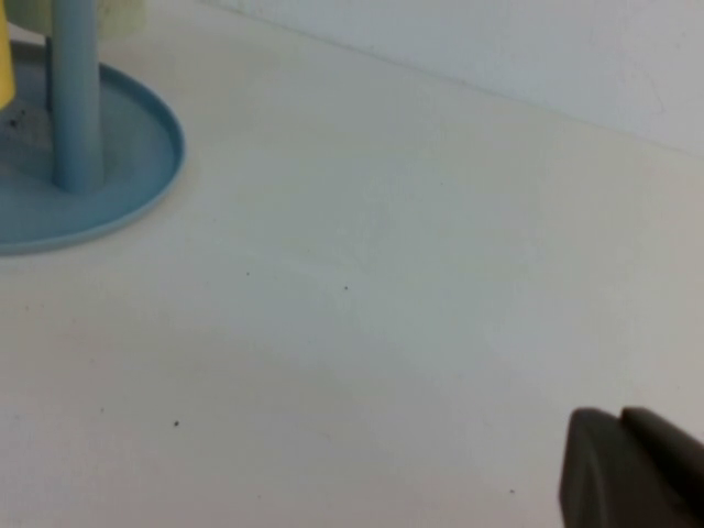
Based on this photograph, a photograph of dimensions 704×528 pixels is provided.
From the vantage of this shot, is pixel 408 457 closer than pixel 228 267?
Yes

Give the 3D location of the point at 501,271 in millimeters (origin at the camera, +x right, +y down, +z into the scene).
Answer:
(89, -4, 394)

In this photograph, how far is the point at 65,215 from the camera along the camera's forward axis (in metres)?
0.33

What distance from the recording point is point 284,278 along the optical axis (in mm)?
342

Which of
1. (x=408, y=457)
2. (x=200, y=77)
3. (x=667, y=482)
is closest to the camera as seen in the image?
(x=667, y=482)

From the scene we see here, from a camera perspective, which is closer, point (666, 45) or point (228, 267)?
point (228, 267)

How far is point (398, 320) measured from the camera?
1.125 feet

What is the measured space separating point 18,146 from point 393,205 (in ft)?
0.70

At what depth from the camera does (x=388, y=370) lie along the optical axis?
0.32 m

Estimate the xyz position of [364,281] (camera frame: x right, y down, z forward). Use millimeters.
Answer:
(8, 1, 357)

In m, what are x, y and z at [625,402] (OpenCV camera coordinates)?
(0.141, 0.063, 0.344)

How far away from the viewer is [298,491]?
10.30 inches

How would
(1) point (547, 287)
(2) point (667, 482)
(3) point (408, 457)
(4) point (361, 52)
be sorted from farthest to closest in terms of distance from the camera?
(4) point (361, 52) > (1) point (547, 287) > (3) point (408, 457) > (2) point (667, 482)

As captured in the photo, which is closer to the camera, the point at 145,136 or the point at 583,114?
the point at 145,136

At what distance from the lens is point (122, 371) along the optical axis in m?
0.28

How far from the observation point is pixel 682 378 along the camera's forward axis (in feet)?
1.21

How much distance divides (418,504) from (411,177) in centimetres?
23.2

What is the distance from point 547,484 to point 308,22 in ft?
1.37

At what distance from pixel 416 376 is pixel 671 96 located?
38.5cm

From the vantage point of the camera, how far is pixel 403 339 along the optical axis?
1.096ft

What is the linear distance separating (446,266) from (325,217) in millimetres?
76

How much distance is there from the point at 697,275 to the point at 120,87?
39.3 centimetres

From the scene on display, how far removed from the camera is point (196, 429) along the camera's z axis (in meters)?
0.27
